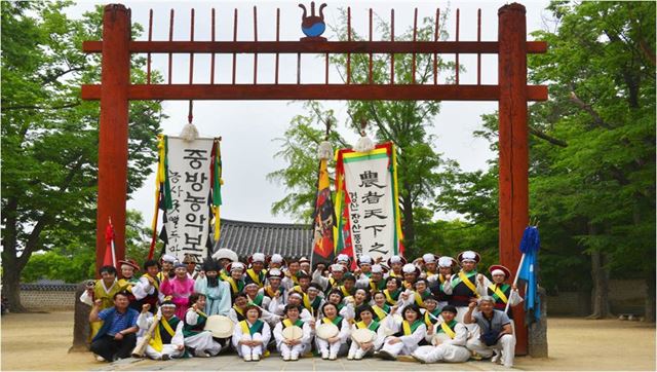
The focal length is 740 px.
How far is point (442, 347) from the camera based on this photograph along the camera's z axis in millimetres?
9086

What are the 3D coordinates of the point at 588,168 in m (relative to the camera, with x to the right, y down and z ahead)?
(6.22, -0.43, 17.72)

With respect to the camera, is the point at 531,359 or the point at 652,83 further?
the point at 652,83

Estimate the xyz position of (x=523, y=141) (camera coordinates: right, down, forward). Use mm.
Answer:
(2624, -602, 10008)

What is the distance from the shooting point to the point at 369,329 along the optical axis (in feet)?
31.8

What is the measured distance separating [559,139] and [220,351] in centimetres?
1466

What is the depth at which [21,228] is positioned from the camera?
24.5m

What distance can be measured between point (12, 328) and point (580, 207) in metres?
14.6

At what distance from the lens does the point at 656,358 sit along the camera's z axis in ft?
36.8

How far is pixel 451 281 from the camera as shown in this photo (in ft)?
33.0

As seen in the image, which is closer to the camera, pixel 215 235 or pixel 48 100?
pixel 215 235

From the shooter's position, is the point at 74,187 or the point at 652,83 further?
the point at 74,187

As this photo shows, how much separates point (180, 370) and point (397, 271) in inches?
169

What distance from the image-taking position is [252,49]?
33.9ft

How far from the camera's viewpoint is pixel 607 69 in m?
18.0

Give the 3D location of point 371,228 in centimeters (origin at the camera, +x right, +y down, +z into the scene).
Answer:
(73, 73, 1270)

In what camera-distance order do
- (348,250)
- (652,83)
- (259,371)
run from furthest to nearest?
(652,83) → (348,250) → (259,371)

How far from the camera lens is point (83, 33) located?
2336 centimetres

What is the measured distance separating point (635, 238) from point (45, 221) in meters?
17.7

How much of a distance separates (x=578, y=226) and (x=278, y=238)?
11603mm

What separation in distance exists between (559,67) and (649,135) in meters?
3.46

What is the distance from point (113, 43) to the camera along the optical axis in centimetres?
1029

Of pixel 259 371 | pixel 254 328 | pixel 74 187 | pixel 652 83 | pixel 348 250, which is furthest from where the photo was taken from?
pixel 74 187
